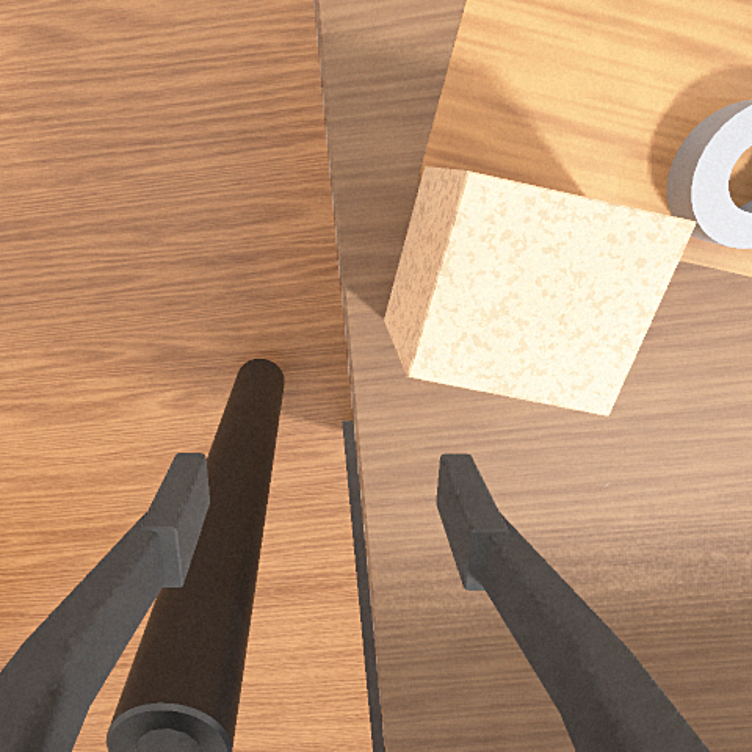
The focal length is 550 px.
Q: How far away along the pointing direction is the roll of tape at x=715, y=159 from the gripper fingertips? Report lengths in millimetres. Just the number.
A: 125
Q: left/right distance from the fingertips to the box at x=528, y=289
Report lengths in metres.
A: right: 0.075
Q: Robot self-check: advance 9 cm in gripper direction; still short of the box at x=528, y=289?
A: Nope
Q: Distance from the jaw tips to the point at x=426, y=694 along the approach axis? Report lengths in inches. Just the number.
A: 5.7
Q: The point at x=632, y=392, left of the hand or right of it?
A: right
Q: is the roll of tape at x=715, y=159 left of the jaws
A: Nope
